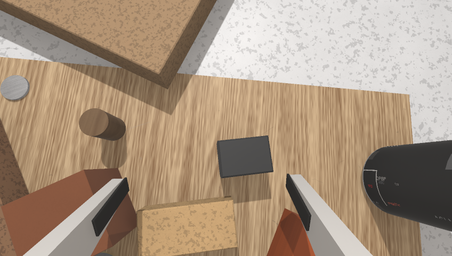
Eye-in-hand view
<question>Find the left/right offset of the block at pixel (61, 203) relative to the tips of the gripper.</question>
<answer>I'd say 7.7 cm left.</answer>
<question>If we only count the gripper's forward direction, how far is the block at pixel (244, 156) from the fingertips?</question>
<answer>2.2 cm forward.</answer>
<question>Relative to my fingertips, how far to the side is the spot at pixel (349, 7)?</question>
<answer>12.8 cm right, approximately.</answer>
<question>In the approach direction, what's the distance between the fingertips and the coin at pixel (15, 87)?</question>
<answer>About 6.3 cm along the axis.</answer>
